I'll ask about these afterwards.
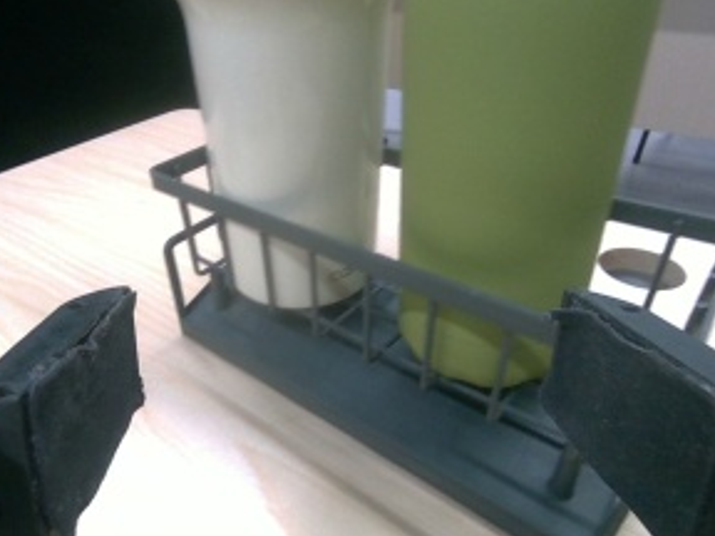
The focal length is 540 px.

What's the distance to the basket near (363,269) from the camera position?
195 millimetres
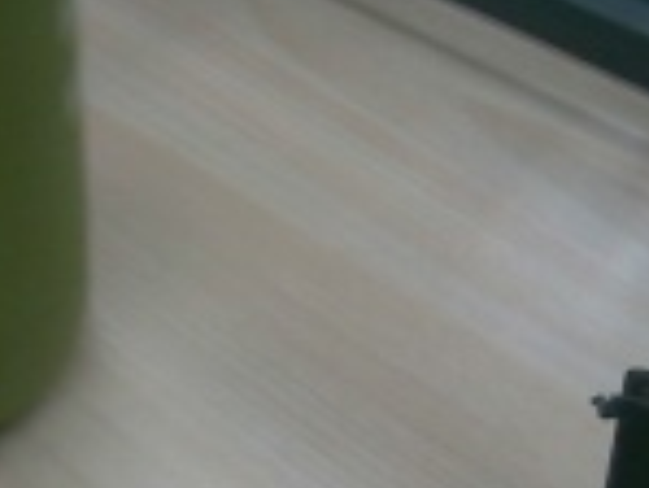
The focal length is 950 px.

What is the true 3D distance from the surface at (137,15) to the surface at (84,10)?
14 millimetres
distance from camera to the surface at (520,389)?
186 millimetres
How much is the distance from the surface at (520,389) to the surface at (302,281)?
47 millimetres
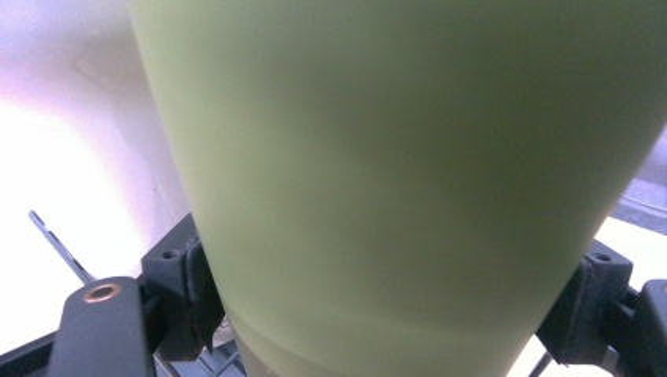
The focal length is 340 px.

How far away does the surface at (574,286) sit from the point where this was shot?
69 millimetres
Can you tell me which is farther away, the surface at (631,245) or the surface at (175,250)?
the surface at (631,245)
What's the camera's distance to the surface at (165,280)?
66 millimetres
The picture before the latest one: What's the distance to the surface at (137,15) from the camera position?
258 millimetres
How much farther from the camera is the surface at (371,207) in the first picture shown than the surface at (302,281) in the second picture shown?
47 millimetres
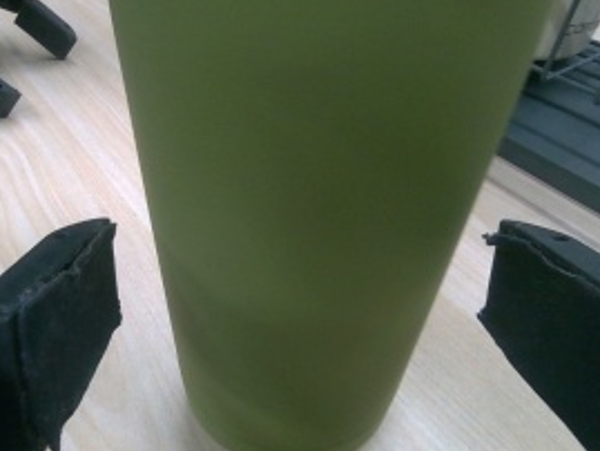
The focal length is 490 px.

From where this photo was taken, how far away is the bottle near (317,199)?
76 millimetres
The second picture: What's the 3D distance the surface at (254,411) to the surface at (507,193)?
85 millimetres
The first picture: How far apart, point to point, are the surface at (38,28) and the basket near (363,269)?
651 millimetres
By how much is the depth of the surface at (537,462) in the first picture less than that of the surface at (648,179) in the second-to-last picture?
1212 millimetres
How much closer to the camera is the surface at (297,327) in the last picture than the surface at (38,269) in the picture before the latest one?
170 millimetres
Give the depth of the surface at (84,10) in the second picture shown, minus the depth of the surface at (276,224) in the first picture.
42 millimetres
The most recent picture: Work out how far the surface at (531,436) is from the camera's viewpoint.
169 millimetres
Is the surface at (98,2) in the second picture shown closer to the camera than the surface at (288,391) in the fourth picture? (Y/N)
N
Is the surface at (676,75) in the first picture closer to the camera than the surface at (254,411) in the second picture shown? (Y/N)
N
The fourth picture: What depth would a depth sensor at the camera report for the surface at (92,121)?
280 millimetres
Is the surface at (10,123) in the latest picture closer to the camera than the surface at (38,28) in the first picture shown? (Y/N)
Y
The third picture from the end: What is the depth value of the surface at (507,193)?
225 millimetres
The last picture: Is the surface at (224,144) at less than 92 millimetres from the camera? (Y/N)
Y
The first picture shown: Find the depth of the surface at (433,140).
171 millimetres
